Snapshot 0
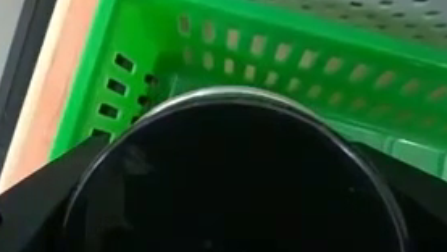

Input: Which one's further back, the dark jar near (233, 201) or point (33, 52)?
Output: point (33, 52)
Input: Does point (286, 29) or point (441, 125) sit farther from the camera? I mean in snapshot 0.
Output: point (441, 125)
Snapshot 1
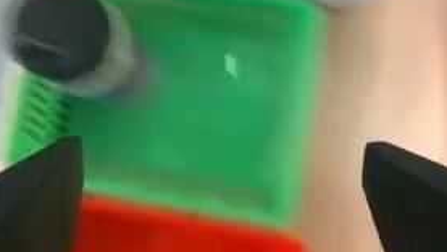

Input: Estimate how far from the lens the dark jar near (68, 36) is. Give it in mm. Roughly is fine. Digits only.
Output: 215
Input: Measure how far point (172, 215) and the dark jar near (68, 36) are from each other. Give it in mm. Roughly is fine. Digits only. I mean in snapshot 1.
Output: 105
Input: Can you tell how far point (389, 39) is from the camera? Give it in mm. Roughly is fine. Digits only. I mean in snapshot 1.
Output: 319
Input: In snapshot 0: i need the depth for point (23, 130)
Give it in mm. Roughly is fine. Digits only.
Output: 183
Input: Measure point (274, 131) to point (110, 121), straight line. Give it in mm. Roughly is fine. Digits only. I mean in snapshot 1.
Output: 101
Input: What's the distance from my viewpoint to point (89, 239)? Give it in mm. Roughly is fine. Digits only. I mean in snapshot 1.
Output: 318
